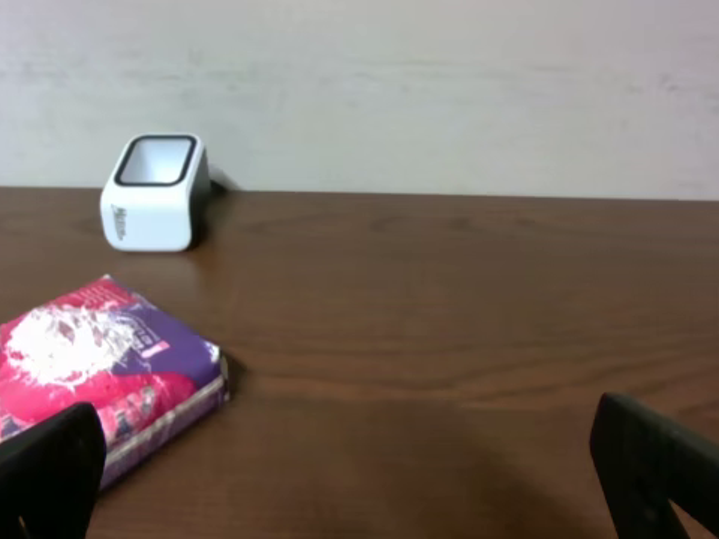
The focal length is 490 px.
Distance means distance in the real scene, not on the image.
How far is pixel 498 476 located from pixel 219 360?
17.2cm

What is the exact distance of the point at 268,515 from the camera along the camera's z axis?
251 mm

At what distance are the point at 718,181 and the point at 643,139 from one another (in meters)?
0.11

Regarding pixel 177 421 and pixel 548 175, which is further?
pixel 548 175

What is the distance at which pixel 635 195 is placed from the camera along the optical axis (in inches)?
23.69

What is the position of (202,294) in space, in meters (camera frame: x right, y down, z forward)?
(-0.137, 0.022, 0.420)

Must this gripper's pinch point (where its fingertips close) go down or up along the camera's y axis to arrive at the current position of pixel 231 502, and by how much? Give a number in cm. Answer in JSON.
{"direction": "down", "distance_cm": 9.0}

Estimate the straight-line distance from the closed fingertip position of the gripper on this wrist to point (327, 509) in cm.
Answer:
18.5

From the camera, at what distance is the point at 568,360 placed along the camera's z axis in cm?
35.7

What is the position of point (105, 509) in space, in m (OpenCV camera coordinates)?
(-0.135, 0.128, 0.251)

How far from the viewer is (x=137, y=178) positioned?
1.540 ft

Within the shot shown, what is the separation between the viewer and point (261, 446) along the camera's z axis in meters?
0.29

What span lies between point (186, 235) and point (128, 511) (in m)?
0.27

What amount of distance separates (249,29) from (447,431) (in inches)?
17.60

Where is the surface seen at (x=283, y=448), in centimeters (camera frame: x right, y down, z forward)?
(-4.5, 10.6, 28.7)

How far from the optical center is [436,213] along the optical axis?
56.5cm

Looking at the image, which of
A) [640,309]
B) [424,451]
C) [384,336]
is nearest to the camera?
[424,451]

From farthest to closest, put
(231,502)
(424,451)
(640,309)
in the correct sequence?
(640,309)
(424,451)
(231,502)

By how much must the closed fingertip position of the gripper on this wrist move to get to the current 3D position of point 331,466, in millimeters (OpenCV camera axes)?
(-12, 78, 183)

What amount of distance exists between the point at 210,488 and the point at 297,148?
413 mm

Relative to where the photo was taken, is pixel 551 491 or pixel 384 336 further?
pixel 384 336

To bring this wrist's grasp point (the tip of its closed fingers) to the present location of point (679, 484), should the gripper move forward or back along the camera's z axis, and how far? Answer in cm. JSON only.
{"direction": "back", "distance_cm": 2.0}

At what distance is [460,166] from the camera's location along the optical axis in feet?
1.93

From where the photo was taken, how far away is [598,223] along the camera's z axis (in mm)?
547

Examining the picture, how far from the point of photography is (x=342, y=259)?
0.47 m

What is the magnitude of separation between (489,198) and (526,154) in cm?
6.5
